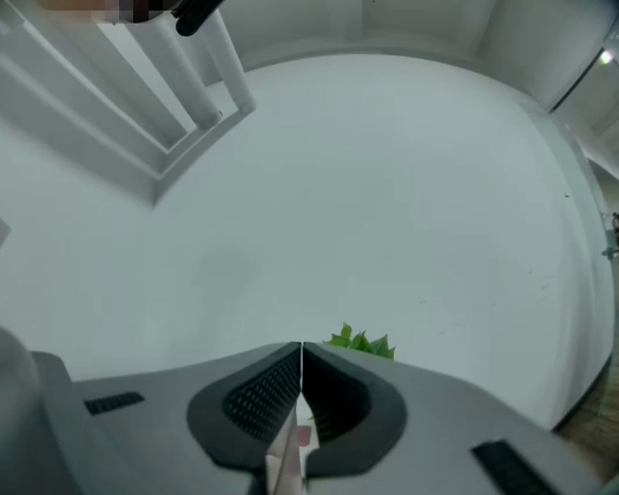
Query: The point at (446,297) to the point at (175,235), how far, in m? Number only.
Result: 0.947
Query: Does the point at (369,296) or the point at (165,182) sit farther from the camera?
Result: point at (165,182)
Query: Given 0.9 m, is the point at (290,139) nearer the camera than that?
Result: Yes
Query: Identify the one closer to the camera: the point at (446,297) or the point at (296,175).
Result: point at (446,297)
